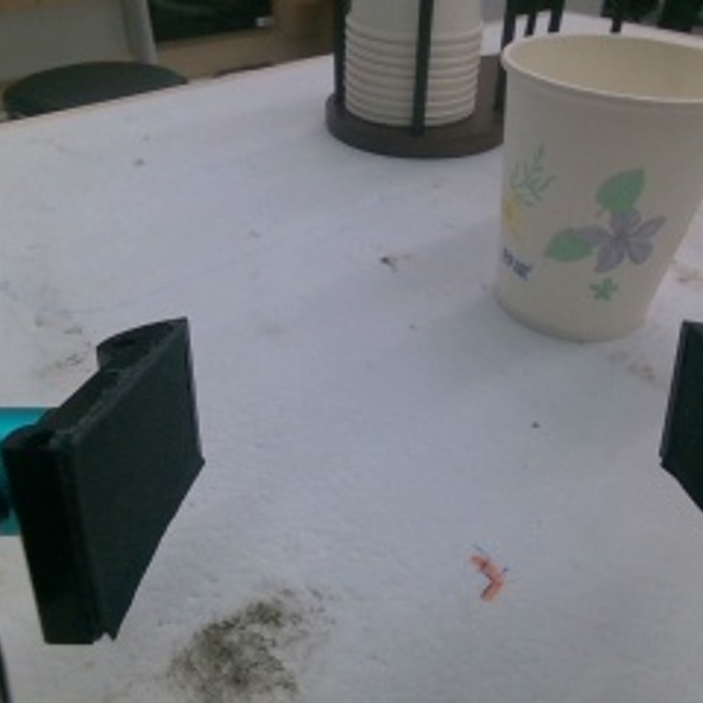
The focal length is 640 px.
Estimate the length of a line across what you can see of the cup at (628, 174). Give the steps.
True size: about 9.6 cm
Edges: (624, 333), (632, 40)
Apparent size = sqrt((632 - 624)^2 + (333 - 40)^2) = 293 px
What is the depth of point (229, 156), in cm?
32.8
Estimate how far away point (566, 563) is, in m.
0.144
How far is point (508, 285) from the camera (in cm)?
21.8
